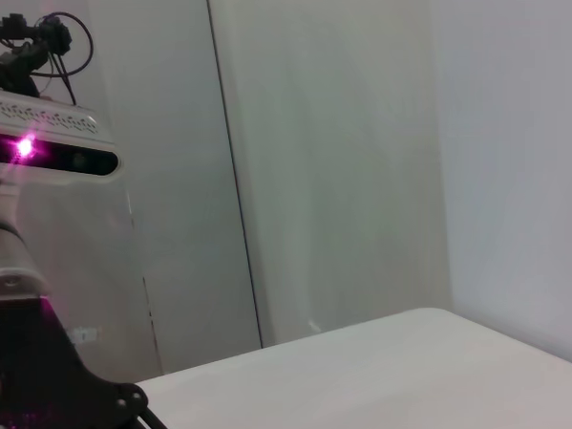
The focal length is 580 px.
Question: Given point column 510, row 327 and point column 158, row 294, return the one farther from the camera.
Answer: point column 158, row 294

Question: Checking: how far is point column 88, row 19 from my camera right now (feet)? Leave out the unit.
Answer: 5.4

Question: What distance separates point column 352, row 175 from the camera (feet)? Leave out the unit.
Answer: 3.9

